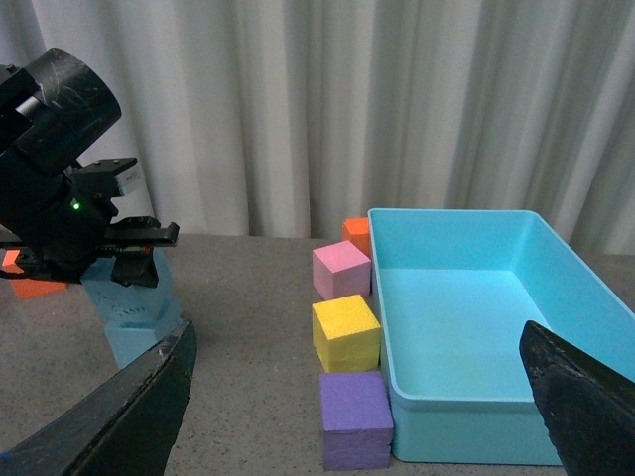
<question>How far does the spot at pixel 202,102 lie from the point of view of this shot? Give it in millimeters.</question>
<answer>Roughly 589 mm.</answer>
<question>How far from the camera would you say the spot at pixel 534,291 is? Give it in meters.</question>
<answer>Roughly 0.544 m.</answer>
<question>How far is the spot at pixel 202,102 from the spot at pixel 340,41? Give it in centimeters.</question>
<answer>Roughly 22.5 cm.</answer>
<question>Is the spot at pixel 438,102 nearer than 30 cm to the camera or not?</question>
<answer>No.</answer>
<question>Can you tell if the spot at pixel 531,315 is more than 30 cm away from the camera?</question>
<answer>Yes.</answer>
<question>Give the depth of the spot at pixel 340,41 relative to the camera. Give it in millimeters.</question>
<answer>Roughly 583 mm.</answer>
